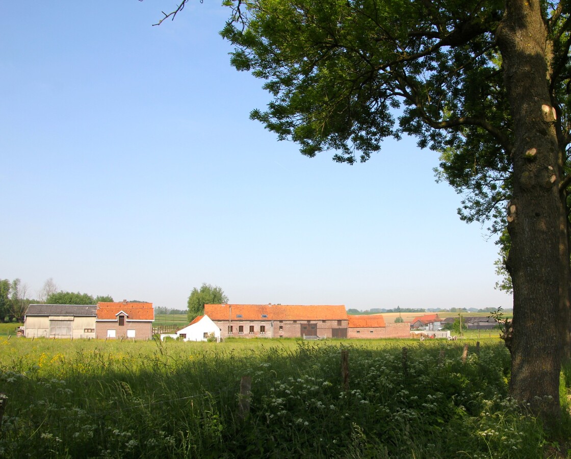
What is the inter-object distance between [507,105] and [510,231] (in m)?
6.91

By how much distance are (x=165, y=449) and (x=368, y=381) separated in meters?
3.70

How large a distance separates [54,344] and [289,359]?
1663 centimetres

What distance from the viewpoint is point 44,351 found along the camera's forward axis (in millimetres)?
16375

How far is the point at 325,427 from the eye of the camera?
6.42 m

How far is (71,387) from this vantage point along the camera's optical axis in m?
7.32

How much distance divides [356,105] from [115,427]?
836 centimetres

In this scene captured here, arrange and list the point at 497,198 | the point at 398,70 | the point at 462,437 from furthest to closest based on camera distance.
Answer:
the point at 497,198, the point at 398,70, the point at 462,437

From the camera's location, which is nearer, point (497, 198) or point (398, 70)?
point (398, 70)

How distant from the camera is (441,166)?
1648cm

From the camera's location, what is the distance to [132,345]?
26.1 m

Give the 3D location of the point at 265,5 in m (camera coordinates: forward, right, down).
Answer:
(9.09, -0.38, -4.32)

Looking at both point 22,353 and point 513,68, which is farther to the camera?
point 22,353

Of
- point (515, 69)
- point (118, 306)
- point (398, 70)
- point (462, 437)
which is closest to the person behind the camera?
point (462, 437)

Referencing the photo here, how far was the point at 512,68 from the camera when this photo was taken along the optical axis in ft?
27.4

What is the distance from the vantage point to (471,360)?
11148 mm

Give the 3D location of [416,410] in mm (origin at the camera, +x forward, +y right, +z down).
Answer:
(7137, 1994, 2745)

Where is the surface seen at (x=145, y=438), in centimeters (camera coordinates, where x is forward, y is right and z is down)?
(560, -167, 249)

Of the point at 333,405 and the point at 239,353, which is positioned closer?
the point at 333,405

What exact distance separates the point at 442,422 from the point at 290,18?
24.5ft

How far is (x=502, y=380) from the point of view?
967 cm

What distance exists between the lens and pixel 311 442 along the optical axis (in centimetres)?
607

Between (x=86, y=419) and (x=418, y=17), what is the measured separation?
940 centimetres
